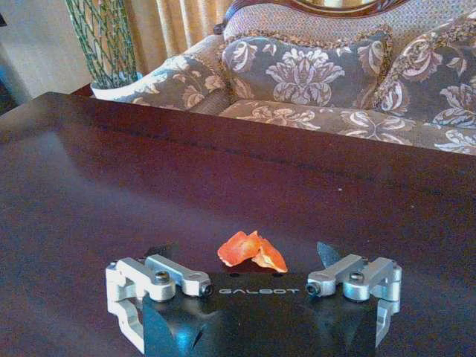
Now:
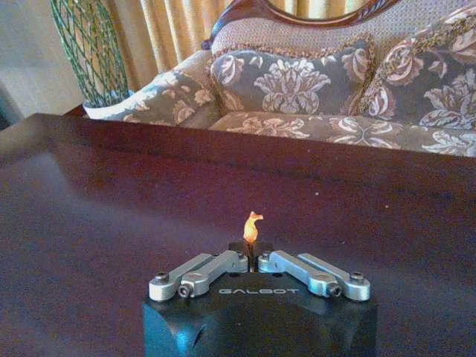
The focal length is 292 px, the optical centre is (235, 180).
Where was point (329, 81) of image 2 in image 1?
[342, 73]
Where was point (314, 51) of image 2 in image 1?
[329, 41]
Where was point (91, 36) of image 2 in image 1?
[101, 14]
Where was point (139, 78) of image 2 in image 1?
[147, 61]
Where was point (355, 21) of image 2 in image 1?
[374, 12]
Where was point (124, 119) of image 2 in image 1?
[134, 102]
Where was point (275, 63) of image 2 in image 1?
[289, 52]
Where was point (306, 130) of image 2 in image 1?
[316, 122]
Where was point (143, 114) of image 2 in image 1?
[153, 97]
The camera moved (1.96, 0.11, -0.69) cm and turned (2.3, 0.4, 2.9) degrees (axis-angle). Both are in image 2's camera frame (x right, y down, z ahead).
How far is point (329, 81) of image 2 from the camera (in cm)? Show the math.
Same point in image 1: (342, 73)
Lens distortion: small
Without the rotation = (342, 73) rotated by (-2.3, -0.4, -2.9) degrees = (333, 81)
Shift in x = 333 - 329 = 4 px, too small to triangulate
Depth ≈ 118.3 cm
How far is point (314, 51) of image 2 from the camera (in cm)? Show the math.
Same point in image 1: (329, 41)
Lens distortion: small
Without the rotation = (329, 41) rotated by (-2.3, -0.4, -2.9) degrees = (318, 51)
Shift in x = 318 - 314 = 4 px, too small to triangulate
Depth ≈ 122.8 cm
